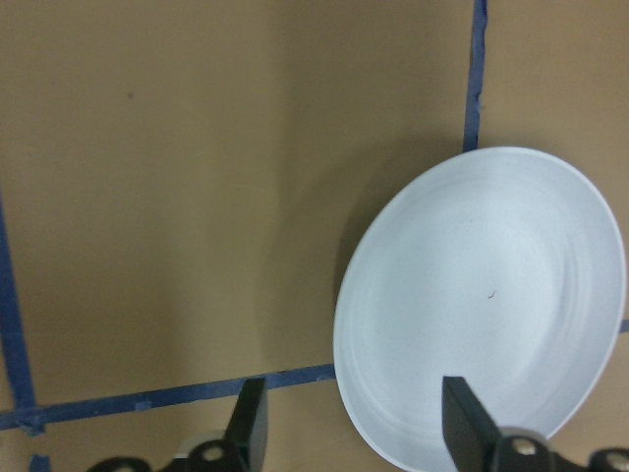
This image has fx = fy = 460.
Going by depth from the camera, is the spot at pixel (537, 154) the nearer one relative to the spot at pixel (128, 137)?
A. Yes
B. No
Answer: B
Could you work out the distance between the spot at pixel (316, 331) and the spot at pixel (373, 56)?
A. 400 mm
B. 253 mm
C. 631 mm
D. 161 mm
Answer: D
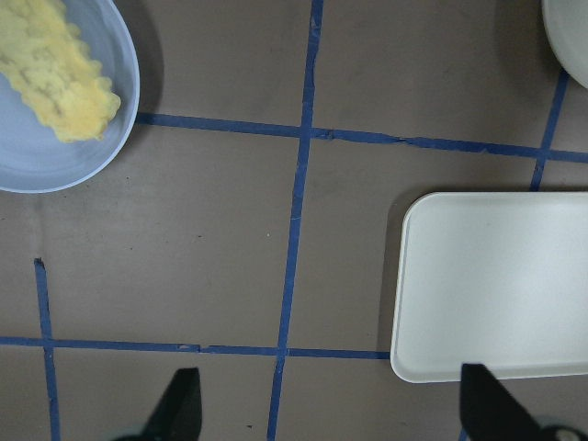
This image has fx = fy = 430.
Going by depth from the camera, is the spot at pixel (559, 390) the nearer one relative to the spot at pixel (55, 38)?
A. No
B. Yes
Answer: A
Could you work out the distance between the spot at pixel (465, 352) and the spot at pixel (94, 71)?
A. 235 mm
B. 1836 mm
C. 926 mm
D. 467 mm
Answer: D
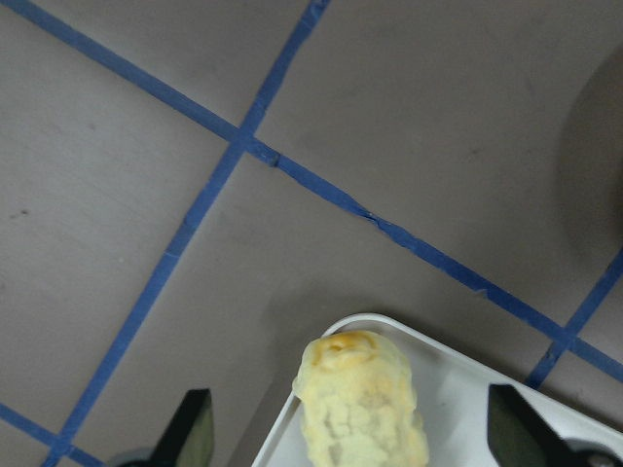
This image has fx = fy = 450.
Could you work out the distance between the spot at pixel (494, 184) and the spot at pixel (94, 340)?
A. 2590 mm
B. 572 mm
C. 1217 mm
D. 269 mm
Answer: D
